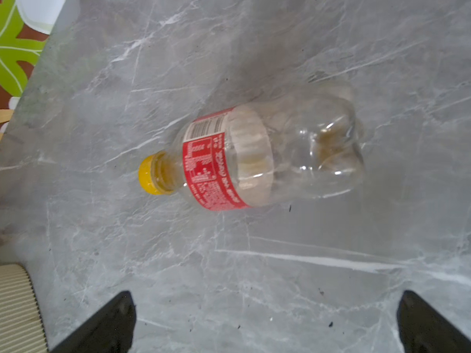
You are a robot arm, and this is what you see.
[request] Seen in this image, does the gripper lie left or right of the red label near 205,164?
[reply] right
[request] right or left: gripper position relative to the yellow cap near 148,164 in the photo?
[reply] right
